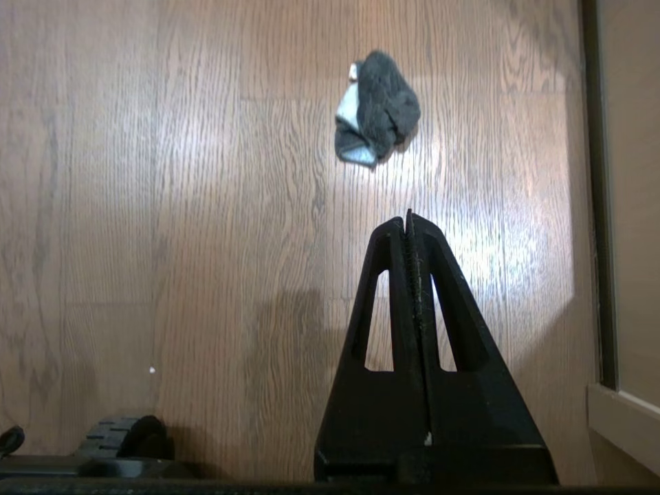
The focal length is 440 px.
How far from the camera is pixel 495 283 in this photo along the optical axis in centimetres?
61.0

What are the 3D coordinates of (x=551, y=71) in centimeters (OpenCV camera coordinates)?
(32.6, -26.1, 62.6)

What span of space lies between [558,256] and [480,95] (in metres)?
0.26

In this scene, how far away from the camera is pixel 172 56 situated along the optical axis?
0.69 m

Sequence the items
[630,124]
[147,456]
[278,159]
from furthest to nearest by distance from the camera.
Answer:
[278,159] > [147,456] > [630,124]

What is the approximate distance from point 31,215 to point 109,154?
14.6 centimetres

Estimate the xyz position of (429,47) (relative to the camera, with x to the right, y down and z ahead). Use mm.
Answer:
(147, -297, 645)

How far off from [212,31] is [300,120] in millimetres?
194

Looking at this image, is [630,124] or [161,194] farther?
[161,194]

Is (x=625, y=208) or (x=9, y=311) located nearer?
(x=625, y=208)

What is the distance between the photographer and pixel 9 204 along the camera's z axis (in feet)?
2.28

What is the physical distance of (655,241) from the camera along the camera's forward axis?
456 millimetres

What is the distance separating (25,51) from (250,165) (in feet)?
1.29

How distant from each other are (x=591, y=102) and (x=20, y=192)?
2.777 feet

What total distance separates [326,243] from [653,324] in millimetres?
414

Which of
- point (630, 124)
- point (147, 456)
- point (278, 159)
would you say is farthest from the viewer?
point (278, 159)

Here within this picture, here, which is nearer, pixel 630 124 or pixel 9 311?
pixel 630 124

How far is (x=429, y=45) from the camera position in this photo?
646mm

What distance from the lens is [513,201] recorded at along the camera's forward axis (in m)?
0.61

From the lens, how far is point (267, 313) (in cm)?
63.8

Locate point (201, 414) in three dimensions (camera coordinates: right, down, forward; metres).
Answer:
(-0.179, 0.234, 0.637)

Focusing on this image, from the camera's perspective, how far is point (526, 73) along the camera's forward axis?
2.063 feet

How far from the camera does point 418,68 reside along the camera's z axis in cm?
64.4
